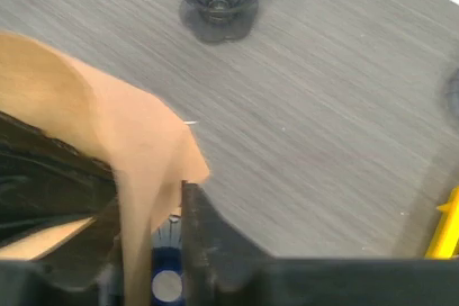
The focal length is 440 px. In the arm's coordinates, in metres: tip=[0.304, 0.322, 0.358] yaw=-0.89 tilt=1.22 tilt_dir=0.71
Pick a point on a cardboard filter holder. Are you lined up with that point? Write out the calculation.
Cardboard filter holder: pixel (77, 104)
Going straight down, the gripper lands at: (195, 264)
Error right in the image ~ -0.019 m
Error up in the image ~ 0.016 m
Image right, in the arm's axes = (cos(yaw), sin(yaw)) = (cos(-0.89), sin(-0.89)) = (0.629, -0.777)
Image up, in the arm's axes = (-sin(yaw), cos(yaw)) = (0.777, 0.629)
Move = error right * image right + error up * image up = -0.019 * (0.629, -0.777) + 0.016 * (0.777, 0.629) = (0.000, 0.025) m
New position = tip + move = (0.304, 0.322) + (0.000, 0.025) = (0.304, 0.347) m
Distance to move = sqrt(0.000**2 + 0.025**2) = 0.025 m
Lined up (within 0.02 m)? 0.025 >= 0.02, so no
